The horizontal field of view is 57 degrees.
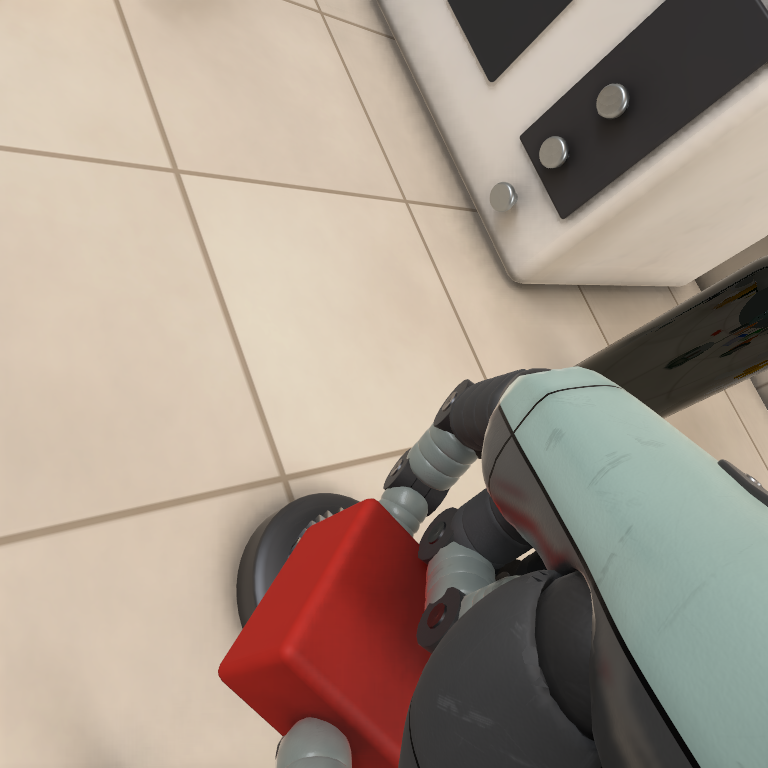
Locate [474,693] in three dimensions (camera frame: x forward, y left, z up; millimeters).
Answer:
(96, -12, -42)

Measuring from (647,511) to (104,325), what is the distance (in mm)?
350

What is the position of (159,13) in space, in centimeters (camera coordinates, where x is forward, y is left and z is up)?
(53.0, 16.9, 27.9)

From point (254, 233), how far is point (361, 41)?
1.071ft

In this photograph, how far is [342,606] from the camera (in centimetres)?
15.9

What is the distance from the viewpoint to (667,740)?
7.2cm

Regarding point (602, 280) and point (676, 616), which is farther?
point (602, 280)

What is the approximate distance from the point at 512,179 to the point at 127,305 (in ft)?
1.27

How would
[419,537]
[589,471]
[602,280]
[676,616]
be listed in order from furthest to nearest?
[602,280], [419,537], [589,471], [676,616]

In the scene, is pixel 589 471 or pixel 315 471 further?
pixel 315 471

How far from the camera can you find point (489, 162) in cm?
66.2

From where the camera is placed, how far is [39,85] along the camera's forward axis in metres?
0.43

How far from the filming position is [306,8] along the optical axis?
0.67m

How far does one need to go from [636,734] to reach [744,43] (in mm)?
547

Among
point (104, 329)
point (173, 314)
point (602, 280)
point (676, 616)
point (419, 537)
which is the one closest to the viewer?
point (676, 616)

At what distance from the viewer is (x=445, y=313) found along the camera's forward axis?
0.58 metres

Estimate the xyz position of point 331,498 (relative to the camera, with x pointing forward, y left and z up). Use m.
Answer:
(0.397, 0.030, -0.065)

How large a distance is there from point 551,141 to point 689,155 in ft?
0.35

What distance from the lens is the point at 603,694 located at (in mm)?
81

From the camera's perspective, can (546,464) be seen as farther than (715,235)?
No

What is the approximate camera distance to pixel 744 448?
2.702 feet

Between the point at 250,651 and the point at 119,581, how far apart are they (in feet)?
0.65

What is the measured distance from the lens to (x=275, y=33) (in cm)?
61.4
